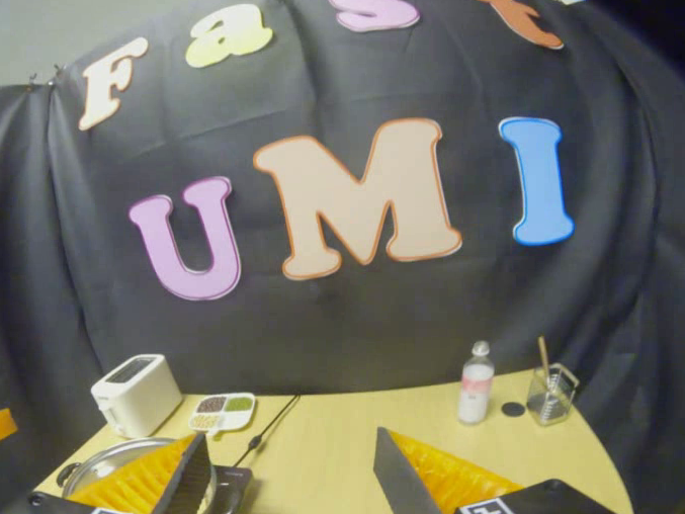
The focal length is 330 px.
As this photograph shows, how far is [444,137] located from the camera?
602mm

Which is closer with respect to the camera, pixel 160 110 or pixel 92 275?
pixel 160 110

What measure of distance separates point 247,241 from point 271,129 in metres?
0.278

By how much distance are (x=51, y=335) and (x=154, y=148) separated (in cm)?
65.3

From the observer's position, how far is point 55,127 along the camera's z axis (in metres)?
0.573

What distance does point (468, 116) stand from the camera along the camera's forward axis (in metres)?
0.588

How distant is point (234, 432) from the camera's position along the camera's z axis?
59.0 cm

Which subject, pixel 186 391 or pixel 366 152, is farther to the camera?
pixel 186 391

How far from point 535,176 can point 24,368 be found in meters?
1.380

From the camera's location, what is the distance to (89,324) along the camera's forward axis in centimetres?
72.0

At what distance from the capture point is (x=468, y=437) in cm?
50.5

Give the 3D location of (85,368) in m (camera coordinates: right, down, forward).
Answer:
(-0.764, 0.357, 0.692)

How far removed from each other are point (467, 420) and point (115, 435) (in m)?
0.836

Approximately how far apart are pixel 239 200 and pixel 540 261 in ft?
2.213

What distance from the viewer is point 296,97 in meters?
0.604

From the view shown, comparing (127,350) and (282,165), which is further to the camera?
(127,350)

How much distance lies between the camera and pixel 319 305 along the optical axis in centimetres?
69.3

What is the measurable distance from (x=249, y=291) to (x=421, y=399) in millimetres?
487

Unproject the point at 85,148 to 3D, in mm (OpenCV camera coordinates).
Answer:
(-651, -370, 622)

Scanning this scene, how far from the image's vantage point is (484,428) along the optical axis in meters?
0.523

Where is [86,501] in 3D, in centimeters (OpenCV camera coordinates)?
(-8.1, 8.9, 5.0)
